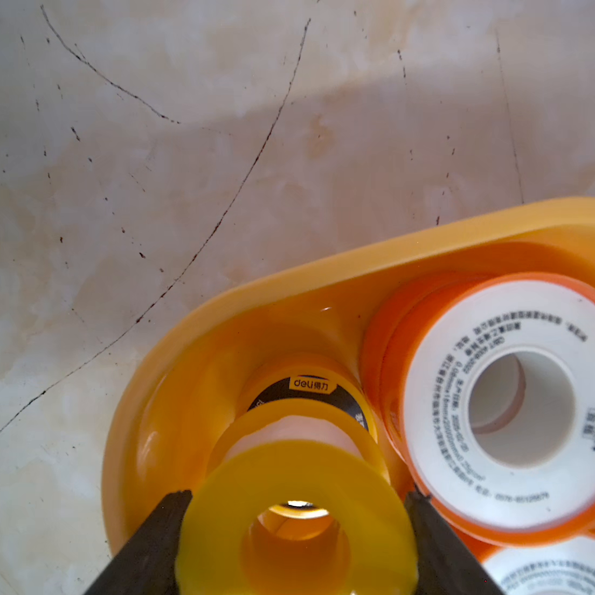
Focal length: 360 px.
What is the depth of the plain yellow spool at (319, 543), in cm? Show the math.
Real size ≈ 5.2 cm
Edge pixels: (179, 543), (415, 543)
Size in the image = 415 - 179 = 236 px
Distance = focal length * real size / size in the image = 360 * 5.2 / 236 = 7.9 cm
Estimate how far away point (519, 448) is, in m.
0.103
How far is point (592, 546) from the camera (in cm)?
10.0
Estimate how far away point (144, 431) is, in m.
0.085
